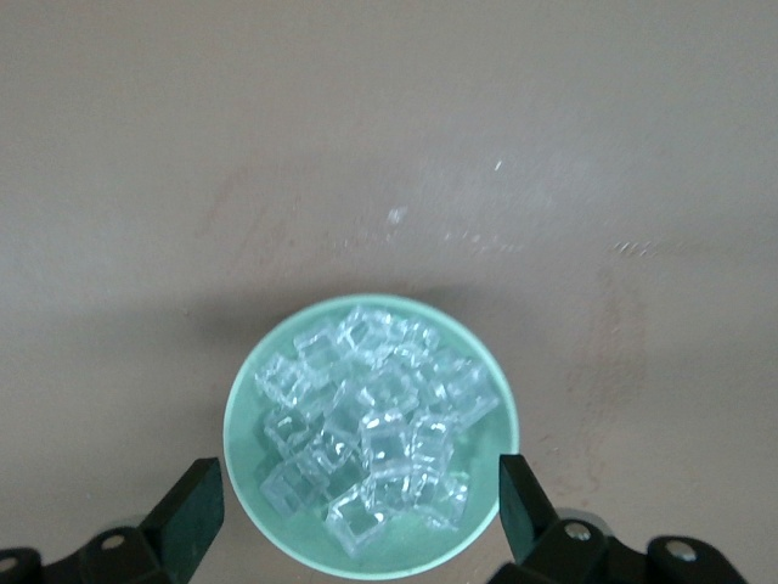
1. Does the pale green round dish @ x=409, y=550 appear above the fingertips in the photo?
No.
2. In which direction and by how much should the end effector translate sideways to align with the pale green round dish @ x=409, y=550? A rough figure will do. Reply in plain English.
That's 2 cm to the right.
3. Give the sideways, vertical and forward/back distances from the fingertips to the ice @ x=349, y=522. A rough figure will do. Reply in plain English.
1 cm to the left, 6 cm down and 6 cm forward, gripper frame.
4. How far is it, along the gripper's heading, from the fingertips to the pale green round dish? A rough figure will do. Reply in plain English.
That'd be 5 cm.
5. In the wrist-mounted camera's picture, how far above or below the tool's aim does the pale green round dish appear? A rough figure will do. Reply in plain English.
Offset is 7 cm down.
